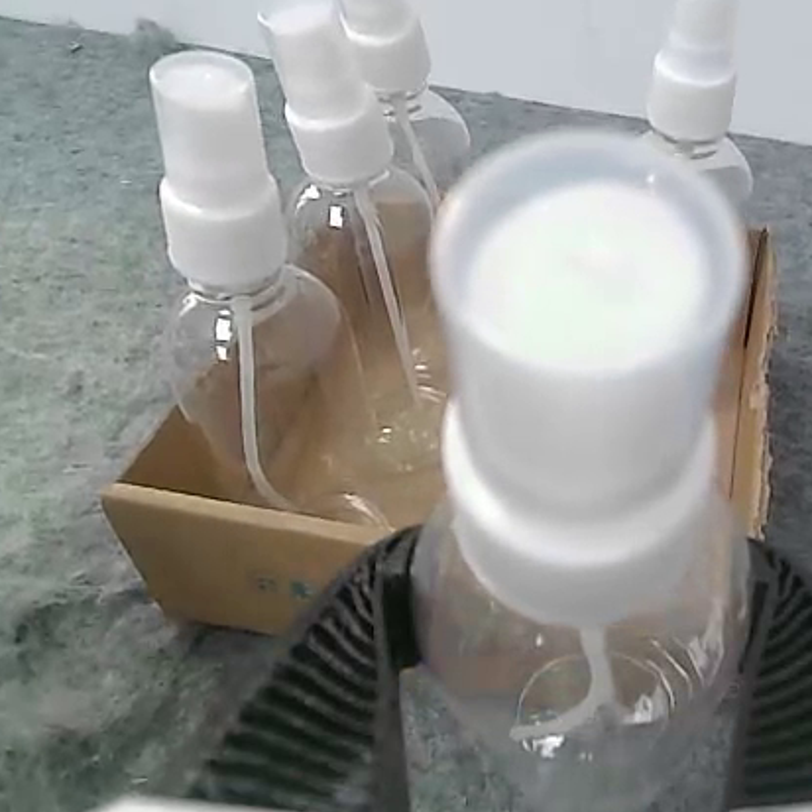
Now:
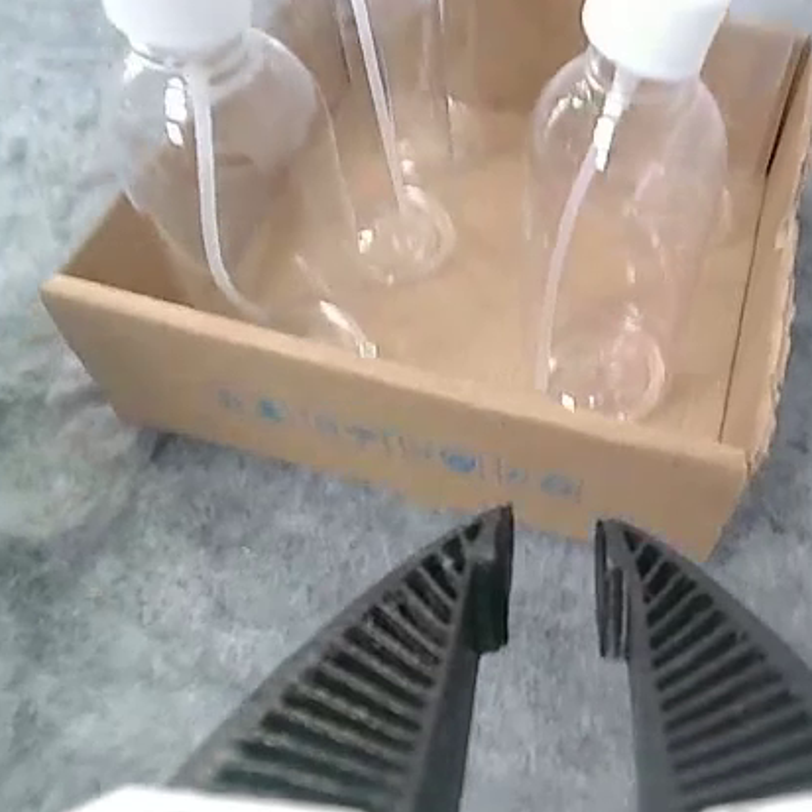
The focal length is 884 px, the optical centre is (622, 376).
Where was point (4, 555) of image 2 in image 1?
[55, 749]
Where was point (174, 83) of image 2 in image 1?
[223, 313]
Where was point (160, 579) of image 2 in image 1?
hidden
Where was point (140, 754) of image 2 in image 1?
out of view
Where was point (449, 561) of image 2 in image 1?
on the gripper
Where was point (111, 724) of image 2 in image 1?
out of view
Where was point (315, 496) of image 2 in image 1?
hidden
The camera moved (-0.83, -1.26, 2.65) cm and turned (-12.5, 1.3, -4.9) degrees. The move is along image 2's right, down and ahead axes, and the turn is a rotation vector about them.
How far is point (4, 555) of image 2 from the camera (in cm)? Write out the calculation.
Same point in image 1: (55, 749)
Lens distortion: small
Without the rotation = (55, 749) rotated by (12.5, -1.3, 4.9) degrees = (40, 495)
Shift in y = 495 - 555 = -60 px
Pixels from centre = 495 - 376 = 119 px
Depth = (focal length * move down - pixels from centre * move ahead) / shift = (884 * (-1.26) - 119 * 2.65) / (-60) = (-1113.84 - 315.35) / (-60) = -1429.19 / (-60) = 23.8 cm
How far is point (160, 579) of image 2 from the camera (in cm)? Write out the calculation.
Same point in image 1: hidden, so can't triangulate
Depth by eye ~ 23.5 cm
